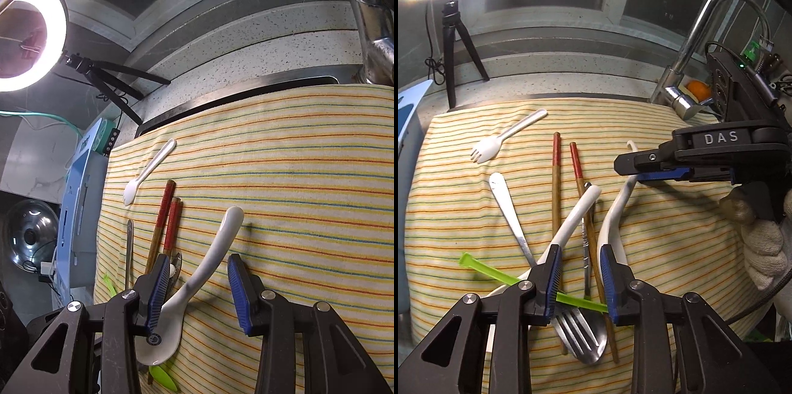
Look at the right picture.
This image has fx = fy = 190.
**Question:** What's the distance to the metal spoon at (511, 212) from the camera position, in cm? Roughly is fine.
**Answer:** About 15 cm.

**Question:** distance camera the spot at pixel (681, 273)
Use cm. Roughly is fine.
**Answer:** About 16 cm.

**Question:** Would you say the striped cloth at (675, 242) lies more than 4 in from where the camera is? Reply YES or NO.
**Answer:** YES.

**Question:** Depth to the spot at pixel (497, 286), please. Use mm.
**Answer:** About 124 mm.

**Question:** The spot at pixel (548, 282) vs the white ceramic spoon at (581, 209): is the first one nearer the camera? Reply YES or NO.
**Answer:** YES.

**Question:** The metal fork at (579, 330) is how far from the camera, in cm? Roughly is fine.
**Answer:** About 11 cm.

